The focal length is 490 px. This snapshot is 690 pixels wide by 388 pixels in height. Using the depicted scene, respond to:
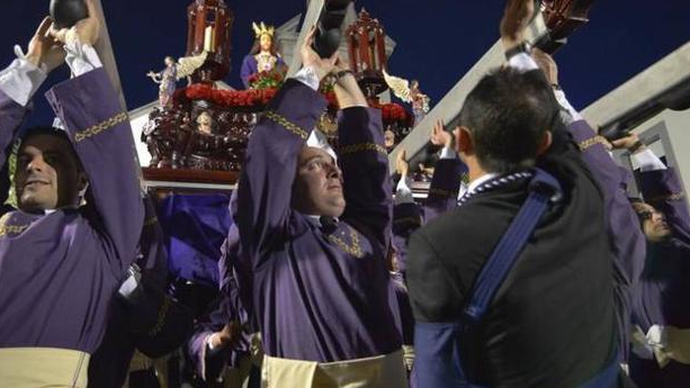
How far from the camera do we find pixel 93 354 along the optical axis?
208cm

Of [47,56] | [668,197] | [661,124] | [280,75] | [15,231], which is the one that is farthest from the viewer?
[661,124]

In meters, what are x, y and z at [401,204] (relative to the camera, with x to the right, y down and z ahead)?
(0.42, 0.08, 3.80)

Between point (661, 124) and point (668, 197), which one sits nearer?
point (668, 197)

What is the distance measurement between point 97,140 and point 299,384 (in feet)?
3.94

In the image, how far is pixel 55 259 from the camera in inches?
66.3

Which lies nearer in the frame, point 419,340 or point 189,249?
point 419,340

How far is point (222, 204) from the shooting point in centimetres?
500

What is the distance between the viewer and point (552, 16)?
7.64ft

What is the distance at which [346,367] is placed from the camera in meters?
1.88

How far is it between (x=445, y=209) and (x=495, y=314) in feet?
5.77

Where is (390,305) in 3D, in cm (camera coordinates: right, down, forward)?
(19, 47, 213)

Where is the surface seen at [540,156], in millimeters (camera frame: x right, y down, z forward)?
(595, -114, 1558)

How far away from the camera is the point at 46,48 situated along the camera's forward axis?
204 centimetres

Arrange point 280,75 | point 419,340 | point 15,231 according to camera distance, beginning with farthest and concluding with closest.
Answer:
point 280,75 → point 15,231 → point 419,340

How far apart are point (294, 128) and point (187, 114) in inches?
146

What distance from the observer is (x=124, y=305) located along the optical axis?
7.03 feet

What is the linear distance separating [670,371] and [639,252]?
116 centimetres

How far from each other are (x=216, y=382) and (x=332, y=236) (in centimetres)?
247

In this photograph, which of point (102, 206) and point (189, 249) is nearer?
point (102, 206)

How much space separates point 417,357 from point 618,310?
0.75 metres

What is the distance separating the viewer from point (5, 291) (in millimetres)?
1555

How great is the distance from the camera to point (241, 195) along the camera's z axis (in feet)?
6.76
